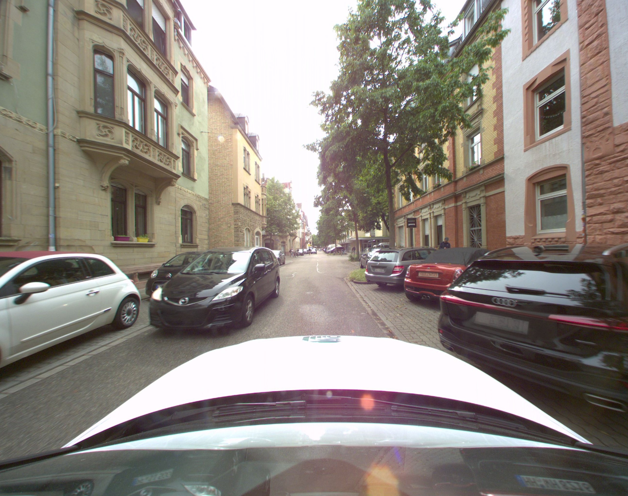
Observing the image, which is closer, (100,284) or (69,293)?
(69,293)

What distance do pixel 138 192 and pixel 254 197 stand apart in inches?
649

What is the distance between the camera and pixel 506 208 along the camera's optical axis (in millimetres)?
10075

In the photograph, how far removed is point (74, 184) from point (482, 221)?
15.6 m

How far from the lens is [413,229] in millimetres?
21136

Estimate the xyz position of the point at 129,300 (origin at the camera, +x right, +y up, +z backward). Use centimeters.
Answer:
(-370, -105, -460)

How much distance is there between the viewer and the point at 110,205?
765cm

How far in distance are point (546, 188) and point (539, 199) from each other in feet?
1.93

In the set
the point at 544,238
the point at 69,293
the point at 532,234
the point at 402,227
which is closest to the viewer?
the point at 69,293

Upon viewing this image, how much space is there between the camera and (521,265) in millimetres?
2610

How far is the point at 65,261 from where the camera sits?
12.3 feet

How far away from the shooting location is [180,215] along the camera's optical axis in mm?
11906

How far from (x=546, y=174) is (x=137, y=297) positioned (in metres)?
12.8

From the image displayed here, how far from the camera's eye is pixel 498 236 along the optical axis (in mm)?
10568

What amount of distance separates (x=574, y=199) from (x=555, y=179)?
1.19m

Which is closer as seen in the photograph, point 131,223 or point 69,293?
point 69,293

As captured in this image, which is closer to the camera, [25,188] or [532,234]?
[25,188]

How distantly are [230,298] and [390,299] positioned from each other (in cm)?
433

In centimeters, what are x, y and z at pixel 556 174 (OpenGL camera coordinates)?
(808, 242, -798)

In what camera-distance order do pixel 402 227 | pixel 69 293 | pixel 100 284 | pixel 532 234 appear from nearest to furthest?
pixel 69 293
pixel 100 284
pixel 532 234
pixel 402 227

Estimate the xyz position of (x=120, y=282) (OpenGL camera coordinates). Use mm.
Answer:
(-3756, -671, -4457)

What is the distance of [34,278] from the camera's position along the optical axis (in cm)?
318

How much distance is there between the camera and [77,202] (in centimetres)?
659
